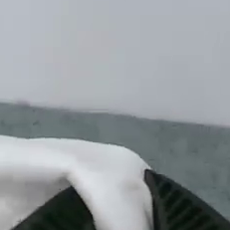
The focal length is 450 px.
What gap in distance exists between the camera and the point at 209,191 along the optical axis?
39.1 cm

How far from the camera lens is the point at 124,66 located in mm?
464

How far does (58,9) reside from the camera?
425mm

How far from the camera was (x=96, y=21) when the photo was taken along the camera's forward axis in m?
0.434

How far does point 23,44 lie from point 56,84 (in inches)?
2.10

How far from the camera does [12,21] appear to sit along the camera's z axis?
1.410 ft

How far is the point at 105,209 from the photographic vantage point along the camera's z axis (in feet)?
0.372

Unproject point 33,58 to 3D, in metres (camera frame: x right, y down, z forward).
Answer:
(-0.080, -0.056, 0.454)

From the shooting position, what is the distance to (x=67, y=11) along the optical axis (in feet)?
1.397

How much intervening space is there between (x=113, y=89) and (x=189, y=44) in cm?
9.4

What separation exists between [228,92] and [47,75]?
0.644 ft

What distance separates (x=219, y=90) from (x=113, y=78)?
11.9cm

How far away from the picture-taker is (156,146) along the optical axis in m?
0.425

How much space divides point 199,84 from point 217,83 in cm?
2.0

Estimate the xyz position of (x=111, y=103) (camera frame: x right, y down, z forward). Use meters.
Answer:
(-0.004, -0.013, 0.487)

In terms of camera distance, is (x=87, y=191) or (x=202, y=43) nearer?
(x=87, y=191)

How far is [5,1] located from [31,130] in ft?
0.393

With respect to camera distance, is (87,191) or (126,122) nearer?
(87,191)

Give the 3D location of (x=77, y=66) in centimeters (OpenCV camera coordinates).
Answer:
(-3.8, -5.0, 46.1)

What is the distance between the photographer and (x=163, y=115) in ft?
1.556
